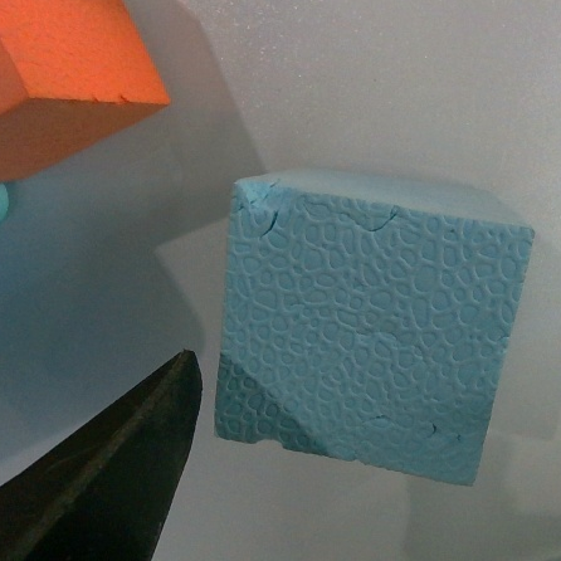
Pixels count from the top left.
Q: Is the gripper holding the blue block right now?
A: No, the blue block is resting on the pale surface and isn't being held.
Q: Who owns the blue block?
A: I can't tell from the photo who owns it.
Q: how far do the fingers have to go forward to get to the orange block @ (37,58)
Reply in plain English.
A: The orange block @ (37,58) is 1.5 inches ahead.
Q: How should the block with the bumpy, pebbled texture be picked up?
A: Grip opposite sides gently, without squeezing hard.
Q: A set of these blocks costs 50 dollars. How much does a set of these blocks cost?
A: A set of these blocks costs 50 dollars.
